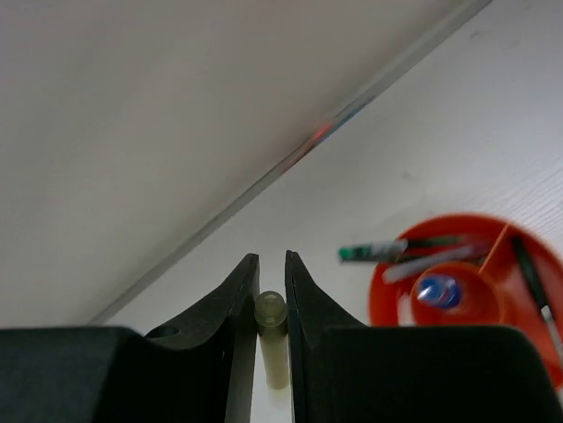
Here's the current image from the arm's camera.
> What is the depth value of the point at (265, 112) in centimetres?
About 46.9 cm from the camera.
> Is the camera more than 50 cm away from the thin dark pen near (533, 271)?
no
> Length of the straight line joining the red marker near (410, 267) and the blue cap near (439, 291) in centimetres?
Estimated: 4.1 cm.
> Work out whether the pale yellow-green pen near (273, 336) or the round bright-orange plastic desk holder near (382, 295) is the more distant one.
It would be the round bright-orange plastic desk holder.
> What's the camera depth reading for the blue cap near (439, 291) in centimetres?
Its depth is about 26.2 cm.
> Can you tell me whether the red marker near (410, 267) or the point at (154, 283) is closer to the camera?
The red marker near (410, 267) is nearer.
